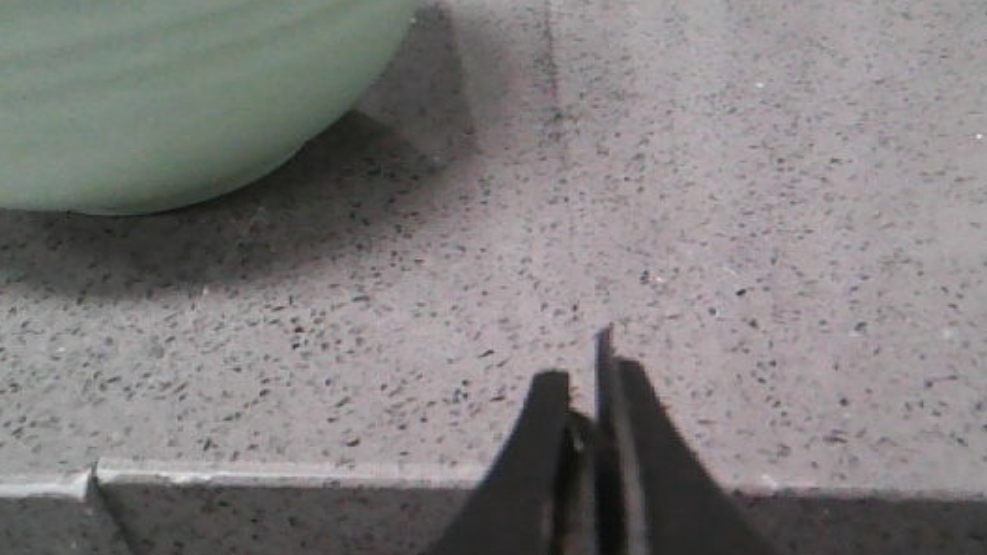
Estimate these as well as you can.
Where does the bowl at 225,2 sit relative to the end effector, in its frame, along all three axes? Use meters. 0.079 to the left, 0.038 up, 0.103 forward
